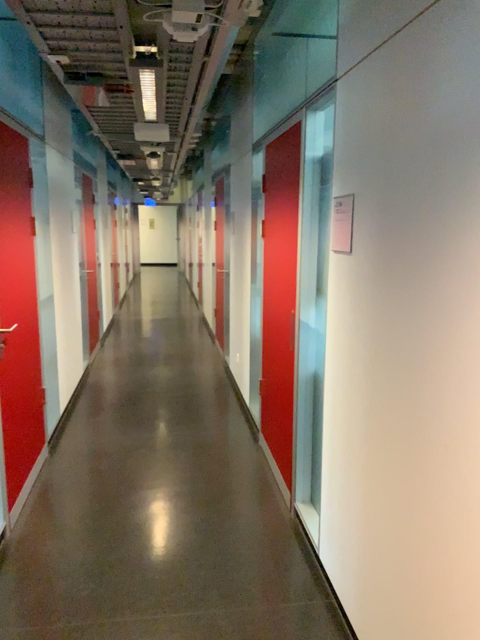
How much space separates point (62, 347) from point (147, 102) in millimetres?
2056

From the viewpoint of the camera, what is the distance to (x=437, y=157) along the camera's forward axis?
133 centimetres

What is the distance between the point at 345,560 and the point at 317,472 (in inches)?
17.1

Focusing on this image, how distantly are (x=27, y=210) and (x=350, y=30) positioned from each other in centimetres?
198

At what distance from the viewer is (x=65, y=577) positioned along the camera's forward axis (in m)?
2.42

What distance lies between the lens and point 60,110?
4219 millimetres

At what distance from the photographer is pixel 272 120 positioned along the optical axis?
4094 mm

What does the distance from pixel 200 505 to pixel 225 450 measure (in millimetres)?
784

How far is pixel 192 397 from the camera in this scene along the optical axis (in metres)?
4.93

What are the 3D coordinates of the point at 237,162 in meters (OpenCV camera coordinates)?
(-0.01, -1.26, 4.47)

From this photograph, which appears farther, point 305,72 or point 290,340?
point 305,72

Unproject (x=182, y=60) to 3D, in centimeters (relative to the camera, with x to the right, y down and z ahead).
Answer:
(-25, -113, 239)

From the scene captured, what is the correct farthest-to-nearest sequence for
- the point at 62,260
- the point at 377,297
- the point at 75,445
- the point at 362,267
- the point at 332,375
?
1. the point at 62,260
2. the point at 75,445
3. the point at 332,375
4. the point at 362,267
5. the point at 377,297

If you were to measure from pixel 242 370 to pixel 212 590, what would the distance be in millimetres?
2349

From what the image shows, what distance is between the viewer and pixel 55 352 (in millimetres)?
3967

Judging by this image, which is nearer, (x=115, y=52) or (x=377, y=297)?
(x=377, y=297)

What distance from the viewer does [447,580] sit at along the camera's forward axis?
1320 mm

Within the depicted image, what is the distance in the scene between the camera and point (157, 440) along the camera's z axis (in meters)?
3.97

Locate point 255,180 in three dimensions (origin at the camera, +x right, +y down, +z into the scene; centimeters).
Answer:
(12, -98, 393)

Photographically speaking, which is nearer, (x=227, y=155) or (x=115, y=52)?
(x=115, y=52)

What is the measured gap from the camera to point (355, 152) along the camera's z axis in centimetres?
191

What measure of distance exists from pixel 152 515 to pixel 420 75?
2.50 meters

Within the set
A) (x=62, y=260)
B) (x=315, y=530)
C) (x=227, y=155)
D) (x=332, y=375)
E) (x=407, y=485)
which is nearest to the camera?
(x=407, y=485)
